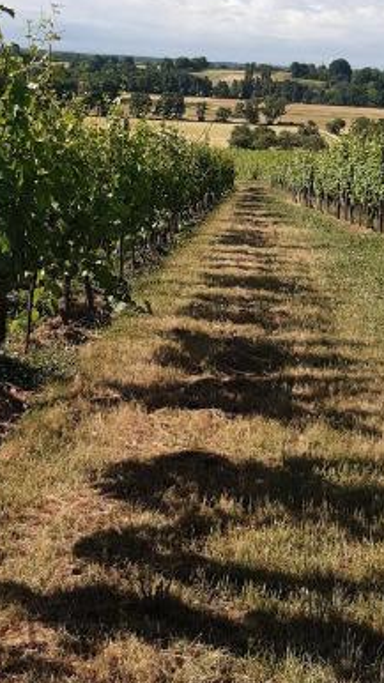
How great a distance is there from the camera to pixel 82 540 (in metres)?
6.42

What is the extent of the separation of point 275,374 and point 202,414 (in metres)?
2.25

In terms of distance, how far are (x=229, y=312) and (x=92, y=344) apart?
11.2ft

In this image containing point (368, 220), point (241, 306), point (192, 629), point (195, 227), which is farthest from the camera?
point (368, 220)

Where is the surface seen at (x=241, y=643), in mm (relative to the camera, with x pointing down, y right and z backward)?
(1688, 292, -5242)

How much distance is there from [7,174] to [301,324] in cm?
691

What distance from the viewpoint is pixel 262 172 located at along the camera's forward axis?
76.7 metres

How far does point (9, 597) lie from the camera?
18.5ft

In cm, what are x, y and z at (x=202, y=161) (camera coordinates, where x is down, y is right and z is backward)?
(-750, 44, -3537)

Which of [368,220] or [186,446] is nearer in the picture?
[186,446]

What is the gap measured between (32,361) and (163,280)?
23.4 ft

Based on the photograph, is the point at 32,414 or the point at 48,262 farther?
the point at 48,262

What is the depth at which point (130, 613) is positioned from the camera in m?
5.52

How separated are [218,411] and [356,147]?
3185 centimetres

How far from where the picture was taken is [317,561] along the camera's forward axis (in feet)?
20.3

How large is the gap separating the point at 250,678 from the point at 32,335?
886 cm

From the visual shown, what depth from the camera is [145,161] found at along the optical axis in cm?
1854

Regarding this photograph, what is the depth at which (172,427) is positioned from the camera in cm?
901

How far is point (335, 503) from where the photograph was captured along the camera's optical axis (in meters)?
7.26

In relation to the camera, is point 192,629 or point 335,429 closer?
point 192,629

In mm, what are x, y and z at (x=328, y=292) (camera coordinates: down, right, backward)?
(-1032, 2834, -17872)

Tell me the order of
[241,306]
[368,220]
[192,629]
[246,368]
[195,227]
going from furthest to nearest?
[368,220], [195,227], [241,306], [246,368], [192,629]

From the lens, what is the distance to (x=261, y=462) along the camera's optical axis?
8.14m
